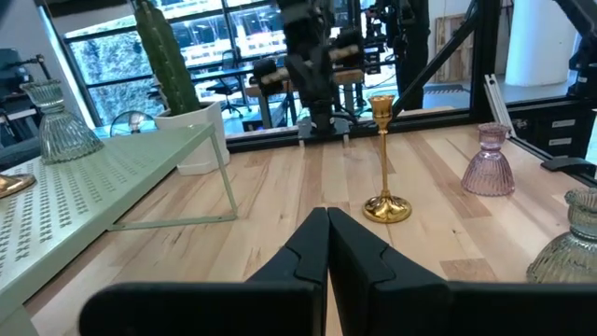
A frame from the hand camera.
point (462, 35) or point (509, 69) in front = point (462, 35)
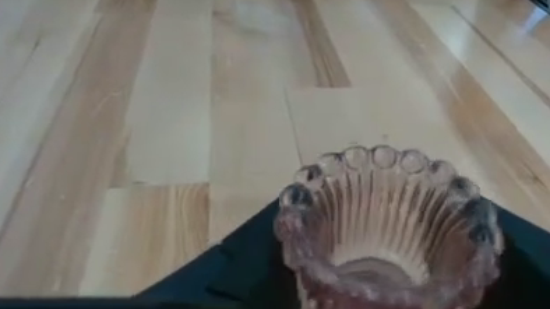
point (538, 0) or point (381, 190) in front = point (381, 190)
